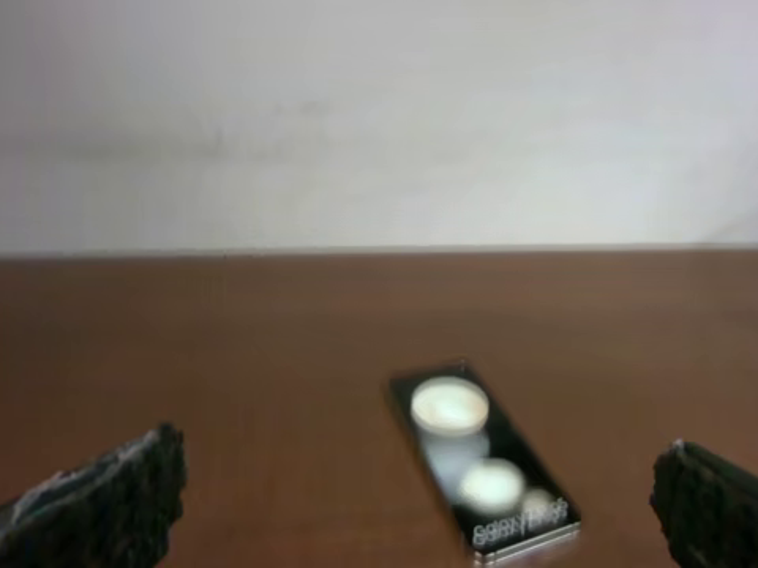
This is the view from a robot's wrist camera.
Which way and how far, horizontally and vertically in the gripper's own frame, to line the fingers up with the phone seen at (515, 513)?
5.0 cm to the right; 17.9 cm down

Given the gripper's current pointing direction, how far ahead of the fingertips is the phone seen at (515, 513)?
About 13.9 cm

